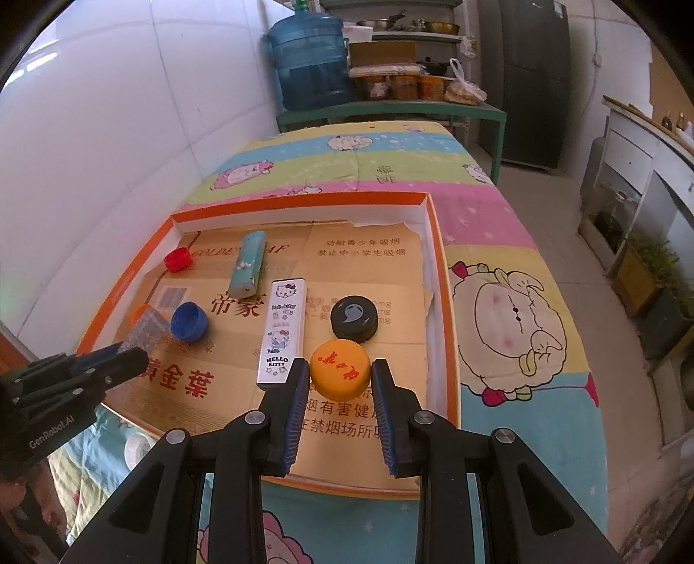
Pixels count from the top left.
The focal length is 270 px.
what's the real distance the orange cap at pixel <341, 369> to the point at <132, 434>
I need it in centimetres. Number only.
15.6

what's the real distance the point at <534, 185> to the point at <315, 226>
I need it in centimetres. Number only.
178.5

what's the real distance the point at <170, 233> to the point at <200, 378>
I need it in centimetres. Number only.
21.0

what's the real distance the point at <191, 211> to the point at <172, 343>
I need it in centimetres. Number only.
16.9

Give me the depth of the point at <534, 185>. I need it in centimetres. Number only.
130.5

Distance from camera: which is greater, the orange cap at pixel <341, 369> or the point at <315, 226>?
point at <315, 226>

